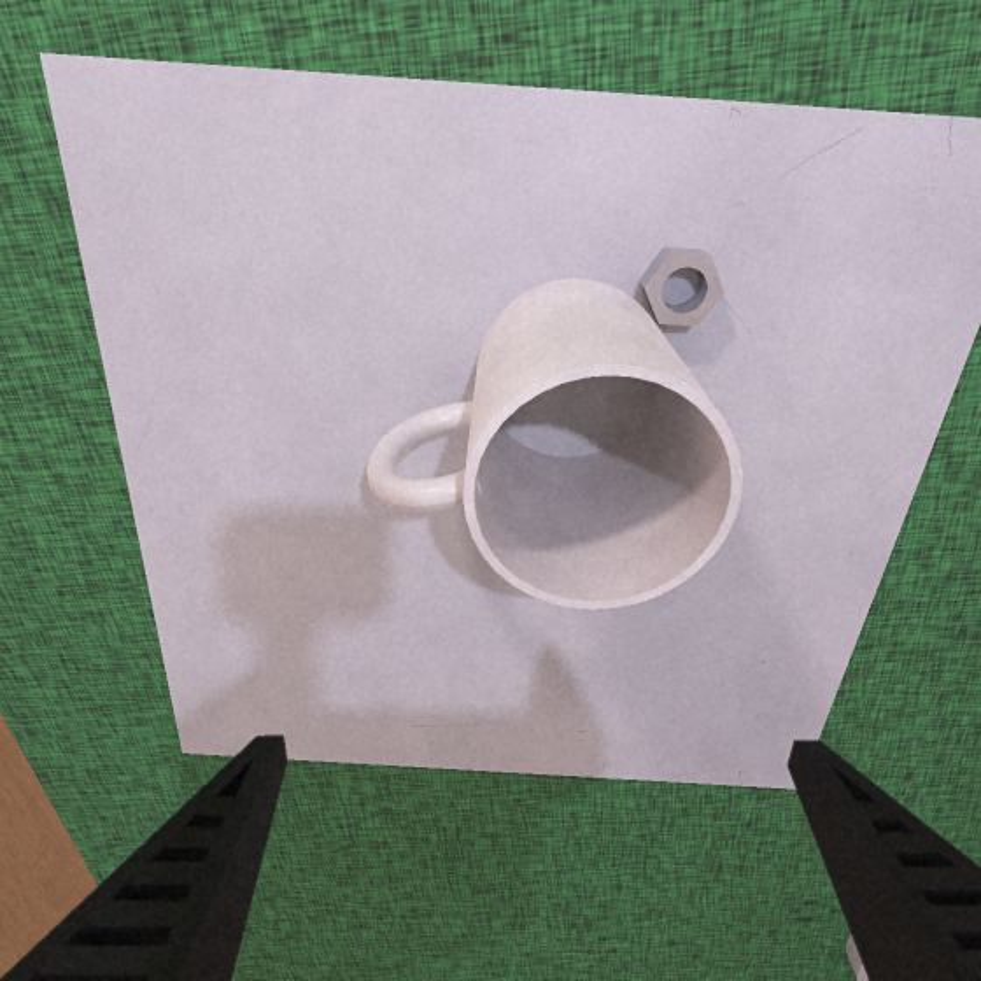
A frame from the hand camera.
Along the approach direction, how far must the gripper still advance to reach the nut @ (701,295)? 18.6 cm.
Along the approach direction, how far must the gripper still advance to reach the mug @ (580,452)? 19.4 cm.
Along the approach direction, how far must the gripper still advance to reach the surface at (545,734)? 20.4 cm.
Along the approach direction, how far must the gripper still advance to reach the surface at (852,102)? 19.3 cm.
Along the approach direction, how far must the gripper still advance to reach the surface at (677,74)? 19.4 cm.
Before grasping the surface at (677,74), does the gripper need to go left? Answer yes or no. No.
